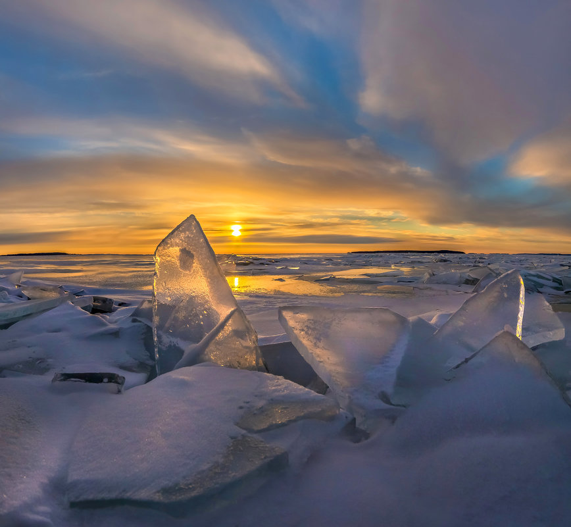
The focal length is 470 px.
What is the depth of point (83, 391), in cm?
151.0
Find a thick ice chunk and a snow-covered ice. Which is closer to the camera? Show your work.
Thick ice chunk: pixel (188, 435), depth ≈ 123.8 cm
Snow-covered ice: pixel (351, 352), depth ≈ 166.3 cm
Depths: 123.8 < 166.3
Closer: thick ice chunk
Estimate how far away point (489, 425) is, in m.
1.306
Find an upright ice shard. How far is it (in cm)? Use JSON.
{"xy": [197, 306], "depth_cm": 197.4}
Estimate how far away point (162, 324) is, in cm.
198.8
